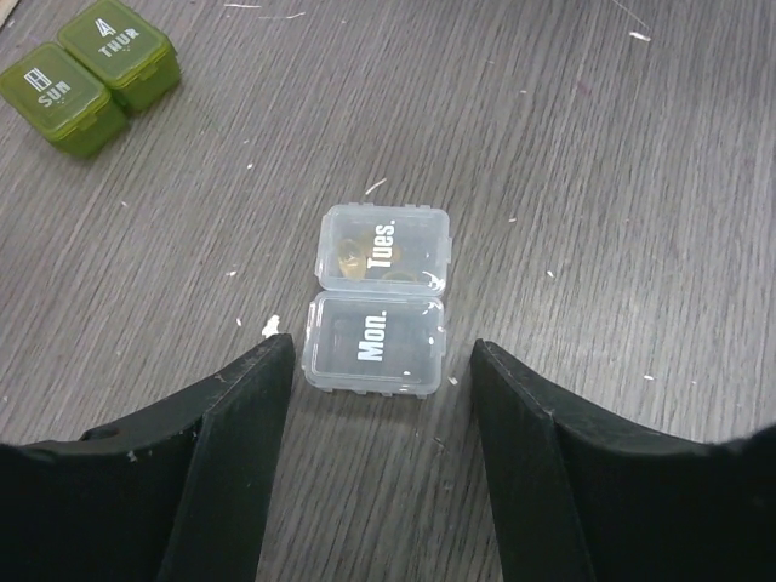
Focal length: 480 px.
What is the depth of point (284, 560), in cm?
13.9
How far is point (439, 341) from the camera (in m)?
0.14
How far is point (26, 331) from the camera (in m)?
0.17
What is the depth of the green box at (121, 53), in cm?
18.2
